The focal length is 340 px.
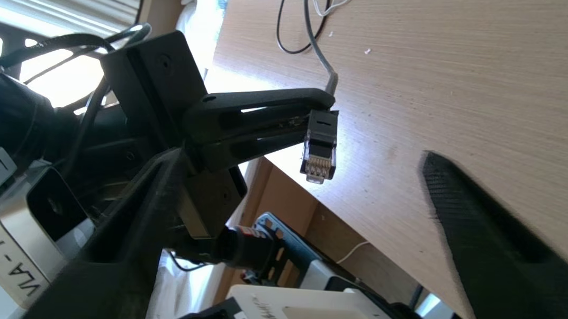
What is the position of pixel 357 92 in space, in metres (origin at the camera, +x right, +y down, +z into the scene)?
(0.123, -0.112, 0.580)

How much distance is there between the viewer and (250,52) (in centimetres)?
99.1

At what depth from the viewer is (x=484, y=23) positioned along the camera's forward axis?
412 mm

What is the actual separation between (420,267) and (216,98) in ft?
1.187

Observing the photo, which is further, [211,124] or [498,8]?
[498,8]

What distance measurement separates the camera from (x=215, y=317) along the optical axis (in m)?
0.347

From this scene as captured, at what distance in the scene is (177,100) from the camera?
18.2cm

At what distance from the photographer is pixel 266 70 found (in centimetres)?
88.6

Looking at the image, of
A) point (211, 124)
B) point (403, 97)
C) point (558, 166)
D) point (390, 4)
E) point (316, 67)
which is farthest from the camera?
point (316, 67)

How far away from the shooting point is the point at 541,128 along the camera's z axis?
0.342 meters

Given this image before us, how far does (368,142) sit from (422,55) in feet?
0.470

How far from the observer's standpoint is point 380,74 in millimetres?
541

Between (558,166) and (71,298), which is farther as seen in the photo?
(558,166)

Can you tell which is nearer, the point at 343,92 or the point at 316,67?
the point at 343,92

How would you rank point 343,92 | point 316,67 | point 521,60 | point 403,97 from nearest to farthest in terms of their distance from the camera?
point 521,60, point 403,97, point 343,92, point 316,67

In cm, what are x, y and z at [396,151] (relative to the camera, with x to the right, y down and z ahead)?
(16.0, -1.1, 48.8)

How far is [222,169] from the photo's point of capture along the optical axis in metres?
0.185

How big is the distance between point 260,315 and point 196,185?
8.54 inches

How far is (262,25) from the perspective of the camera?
0.950m

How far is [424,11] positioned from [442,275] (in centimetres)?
35.7

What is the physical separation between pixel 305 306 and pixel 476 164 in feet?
0.851

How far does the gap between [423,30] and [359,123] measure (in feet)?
0.527

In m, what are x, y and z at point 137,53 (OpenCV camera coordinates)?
(-0.072, -0.052, 0.167)
